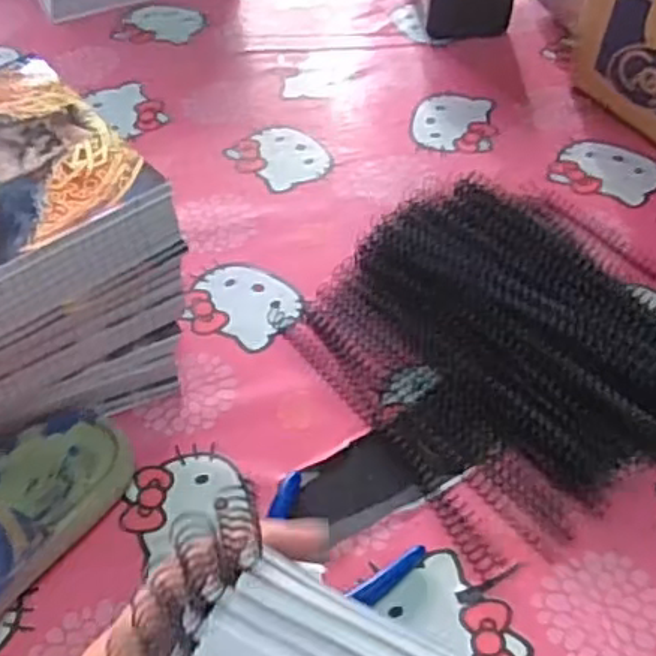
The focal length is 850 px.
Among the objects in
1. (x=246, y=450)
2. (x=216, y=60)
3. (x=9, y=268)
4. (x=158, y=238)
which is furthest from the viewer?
(x=216, y=60)

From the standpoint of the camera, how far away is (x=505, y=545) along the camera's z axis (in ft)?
1.539

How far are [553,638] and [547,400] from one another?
0.135 meters

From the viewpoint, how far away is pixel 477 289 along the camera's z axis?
56.1 centimetres

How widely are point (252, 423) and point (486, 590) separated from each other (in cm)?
17.0

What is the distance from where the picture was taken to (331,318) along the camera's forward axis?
0.579m

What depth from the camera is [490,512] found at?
18.90 inches

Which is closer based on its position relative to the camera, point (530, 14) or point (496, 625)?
point (496, 625)

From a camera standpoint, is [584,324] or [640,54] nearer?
[584,324]

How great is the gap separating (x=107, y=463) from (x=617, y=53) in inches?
20.61

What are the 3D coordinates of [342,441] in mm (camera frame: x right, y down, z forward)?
(8, 69, 516)

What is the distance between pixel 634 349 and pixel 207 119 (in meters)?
0.416

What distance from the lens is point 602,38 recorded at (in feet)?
2.368

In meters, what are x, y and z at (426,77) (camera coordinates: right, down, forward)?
(0.088, -0.226, 0.782)

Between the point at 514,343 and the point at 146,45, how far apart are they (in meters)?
0.499

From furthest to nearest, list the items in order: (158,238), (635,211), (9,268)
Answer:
(635,211), (158,238), (9,268)

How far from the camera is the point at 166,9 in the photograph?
85.0cm

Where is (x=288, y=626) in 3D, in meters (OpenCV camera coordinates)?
(-0.011, 0.084, 0.235)

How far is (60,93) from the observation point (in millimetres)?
465

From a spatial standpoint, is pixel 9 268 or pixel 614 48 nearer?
pixel 9 268

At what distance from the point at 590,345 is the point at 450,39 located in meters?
0.425

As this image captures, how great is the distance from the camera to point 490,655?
43.4cm

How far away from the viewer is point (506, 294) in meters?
0.550
